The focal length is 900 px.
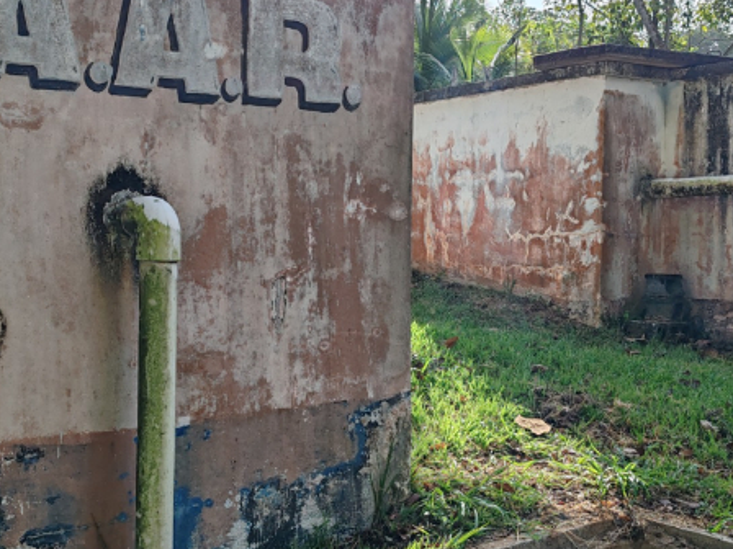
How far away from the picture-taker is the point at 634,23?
1469 cm

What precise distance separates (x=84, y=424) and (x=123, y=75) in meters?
1.32

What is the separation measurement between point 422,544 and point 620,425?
2275 mm

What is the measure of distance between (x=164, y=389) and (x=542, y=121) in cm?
718

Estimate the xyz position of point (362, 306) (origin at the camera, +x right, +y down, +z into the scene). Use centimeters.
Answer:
(-2, 15, 416)

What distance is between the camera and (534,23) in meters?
19.0

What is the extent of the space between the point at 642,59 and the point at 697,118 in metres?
0.82

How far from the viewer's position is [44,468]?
3.25m

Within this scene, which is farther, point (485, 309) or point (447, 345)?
point (485, 309)

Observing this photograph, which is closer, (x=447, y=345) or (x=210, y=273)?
(x=210, y=273)

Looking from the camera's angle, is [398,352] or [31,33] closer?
[31,33]

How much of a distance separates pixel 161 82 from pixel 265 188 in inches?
24.4

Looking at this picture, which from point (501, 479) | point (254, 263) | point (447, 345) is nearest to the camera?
point (254, 263)

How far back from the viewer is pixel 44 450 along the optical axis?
325cm

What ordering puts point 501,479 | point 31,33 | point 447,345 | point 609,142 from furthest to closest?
1. point 609,142
2. point 447,345
3. point 501,479
4. point 31,33

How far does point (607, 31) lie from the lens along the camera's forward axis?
49.9ft

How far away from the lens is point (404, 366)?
14.3 ft

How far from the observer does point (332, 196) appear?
4.02 m

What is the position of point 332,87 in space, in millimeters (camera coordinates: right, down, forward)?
(-150, -821, 3994)

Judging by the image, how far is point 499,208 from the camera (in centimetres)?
1028

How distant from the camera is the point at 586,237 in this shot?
30.3ft

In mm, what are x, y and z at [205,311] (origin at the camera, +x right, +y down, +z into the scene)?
(-657, 150, 3641)

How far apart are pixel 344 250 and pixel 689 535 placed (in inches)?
87.4
